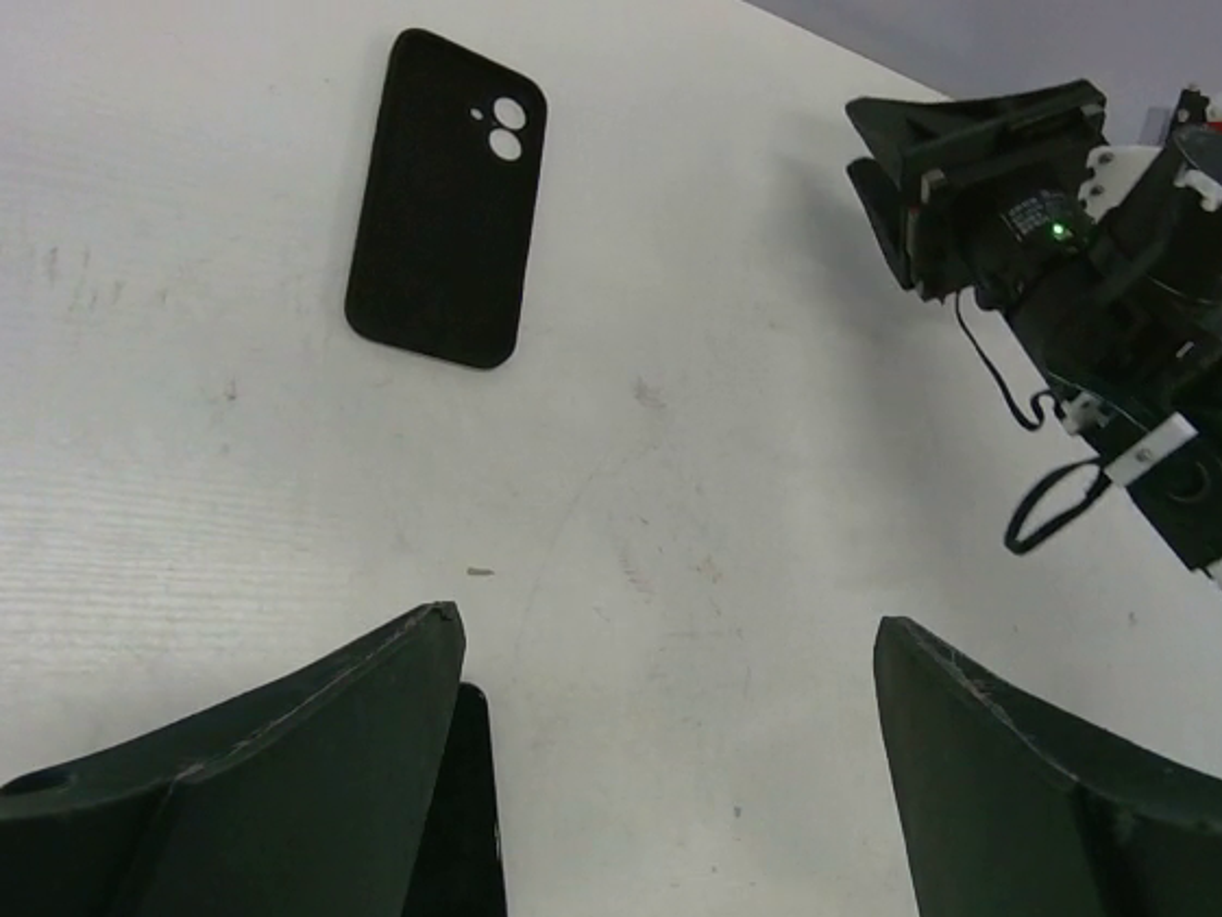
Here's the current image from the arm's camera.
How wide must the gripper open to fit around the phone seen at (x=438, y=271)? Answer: approximately 7.7 cm
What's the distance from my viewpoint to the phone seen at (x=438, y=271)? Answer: approximately 39.0 cm
